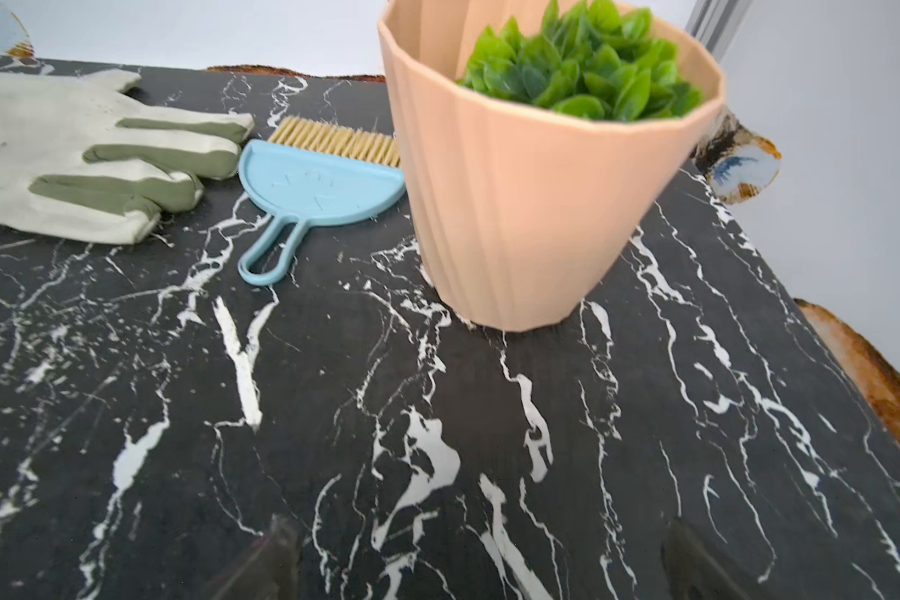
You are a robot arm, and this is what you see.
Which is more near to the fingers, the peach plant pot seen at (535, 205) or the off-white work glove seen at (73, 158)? peach plant pot
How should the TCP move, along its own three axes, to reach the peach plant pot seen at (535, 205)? right 1.8 cm / up 6.5 cm / forward 7.4 cm
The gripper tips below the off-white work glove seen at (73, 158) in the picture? yes
